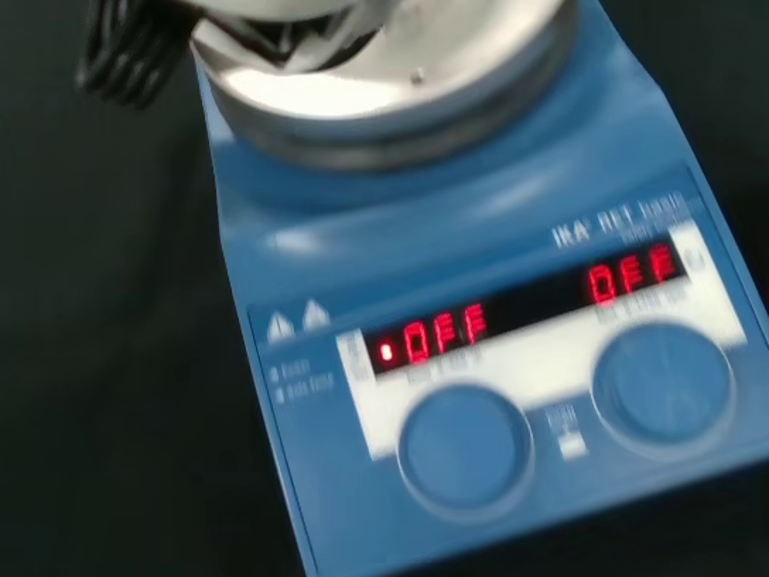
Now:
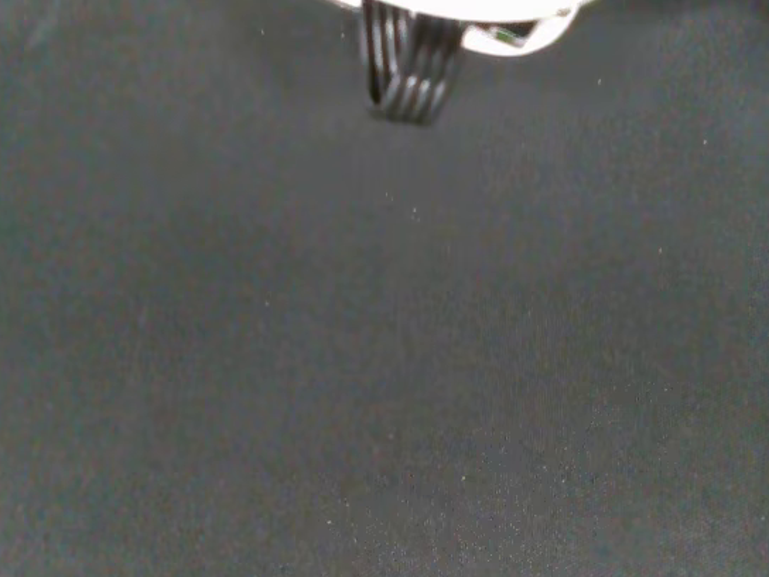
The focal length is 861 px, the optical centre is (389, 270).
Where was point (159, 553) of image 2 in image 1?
out of view
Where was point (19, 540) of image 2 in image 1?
out of view
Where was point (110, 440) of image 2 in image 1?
out of view
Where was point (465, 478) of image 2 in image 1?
out of view
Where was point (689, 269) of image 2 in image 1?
out of view
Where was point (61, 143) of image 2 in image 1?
out of view
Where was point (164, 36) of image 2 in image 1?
out of view
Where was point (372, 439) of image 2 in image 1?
out of view
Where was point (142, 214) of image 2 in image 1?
out of view
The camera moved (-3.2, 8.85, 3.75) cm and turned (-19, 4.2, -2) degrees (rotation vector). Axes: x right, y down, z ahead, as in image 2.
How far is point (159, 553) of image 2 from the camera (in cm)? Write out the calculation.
Same point in image 1: out of view, so can't triangulate
Estimated depth ≈ 24.2 cm
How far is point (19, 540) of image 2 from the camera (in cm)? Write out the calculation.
Same point in image 1: out of view, so can't triangulate
Estimated depth ≈ 24.7 cm
